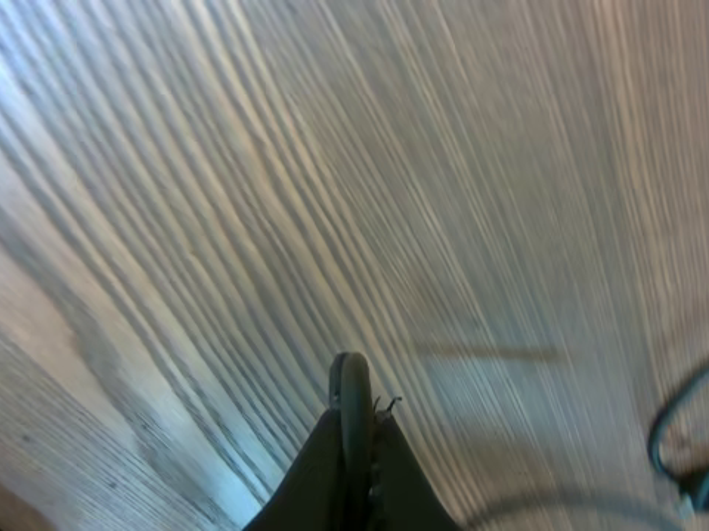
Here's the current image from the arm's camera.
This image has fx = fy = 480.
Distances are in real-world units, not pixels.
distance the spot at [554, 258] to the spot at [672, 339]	4 inches
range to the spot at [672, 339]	11 inches
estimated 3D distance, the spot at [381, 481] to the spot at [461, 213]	6 inches
